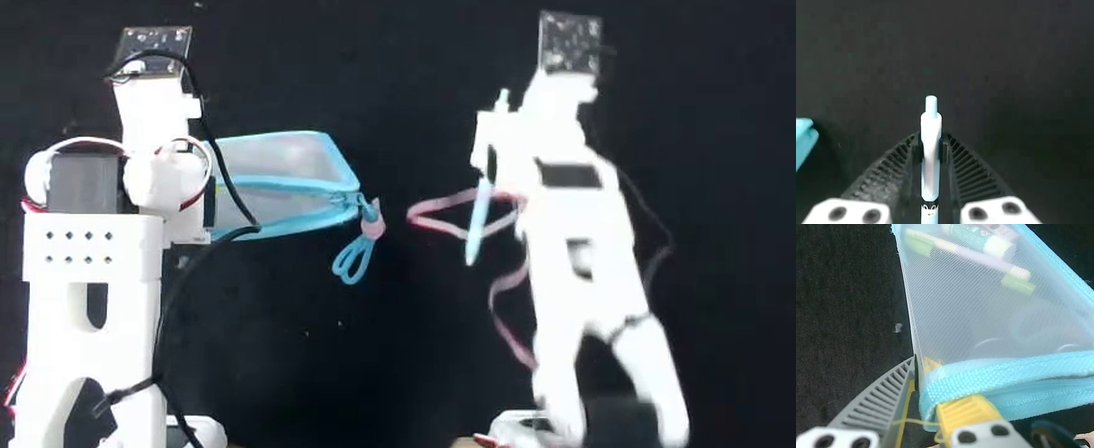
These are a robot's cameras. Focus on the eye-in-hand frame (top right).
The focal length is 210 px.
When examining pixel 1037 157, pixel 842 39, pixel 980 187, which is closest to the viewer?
pixel 980 187

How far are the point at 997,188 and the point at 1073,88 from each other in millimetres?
184

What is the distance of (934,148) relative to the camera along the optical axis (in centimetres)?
12.8

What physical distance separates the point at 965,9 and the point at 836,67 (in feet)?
0.60

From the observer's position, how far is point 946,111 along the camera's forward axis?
22.9 cm

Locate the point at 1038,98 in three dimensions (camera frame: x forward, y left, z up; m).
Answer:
(0.222, -0.095, 0.015)

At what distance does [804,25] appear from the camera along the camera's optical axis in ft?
0.98

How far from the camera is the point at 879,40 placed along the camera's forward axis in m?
0.28

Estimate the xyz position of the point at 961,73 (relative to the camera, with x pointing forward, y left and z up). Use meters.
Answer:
(0.244, -0.015, 0.045)

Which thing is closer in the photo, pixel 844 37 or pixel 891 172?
pixel 891 172

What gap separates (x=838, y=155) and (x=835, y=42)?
15.3 centimetres

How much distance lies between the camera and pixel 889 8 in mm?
293

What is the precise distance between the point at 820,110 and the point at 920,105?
120mm

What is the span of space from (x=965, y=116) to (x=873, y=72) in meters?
0.13

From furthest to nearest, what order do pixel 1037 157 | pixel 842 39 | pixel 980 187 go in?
pixel 842 39, pixel 1037 157, pixel 980 187

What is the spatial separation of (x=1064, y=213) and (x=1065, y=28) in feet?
0.67

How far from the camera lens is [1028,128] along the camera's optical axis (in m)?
0.21

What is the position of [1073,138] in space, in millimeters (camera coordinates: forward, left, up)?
(204, -121, -25)

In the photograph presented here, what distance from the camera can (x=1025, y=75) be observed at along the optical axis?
0.23m

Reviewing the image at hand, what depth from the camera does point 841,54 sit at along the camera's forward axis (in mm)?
273

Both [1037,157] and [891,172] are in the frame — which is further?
[1037,157]

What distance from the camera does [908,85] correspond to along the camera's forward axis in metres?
0.25
